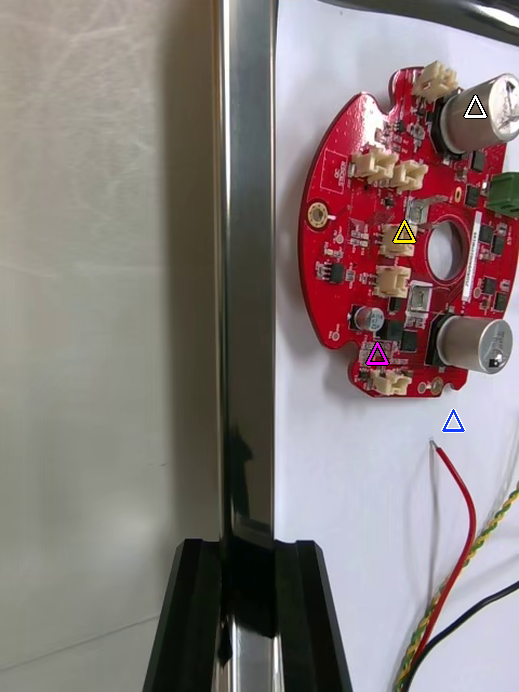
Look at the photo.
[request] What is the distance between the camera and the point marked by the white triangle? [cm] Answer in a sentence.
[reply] Measured from the camera, the point marked by the white triangle is 12.9 centimeters away.
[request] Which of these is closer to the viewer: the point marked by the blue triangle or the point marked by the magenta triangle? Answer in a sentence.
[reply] In the depth comparison of the point marked by the blue triangle and the point marked by the magenta triangle, the closer one is the point marked by the magenta triangle.
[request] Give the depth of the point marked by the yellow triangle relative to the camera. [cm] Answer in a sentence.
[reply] Relative to the camera, the point marked by the yellow triangle sits at a depth of 13.3 centimeters.
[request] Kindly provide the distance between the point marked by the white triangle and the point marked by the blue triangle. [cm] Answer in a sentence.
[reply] Measured point to point, the point marked by the white triangle and the point marked by the blue triangle are 11.7 centimeters apart.
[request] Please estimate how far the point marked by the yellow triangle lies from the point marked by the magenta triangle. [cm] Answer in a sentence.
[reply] The point marked by the yellow triangle and the point marked by the magenta triangle sit about 4.0 centimeters from each other.
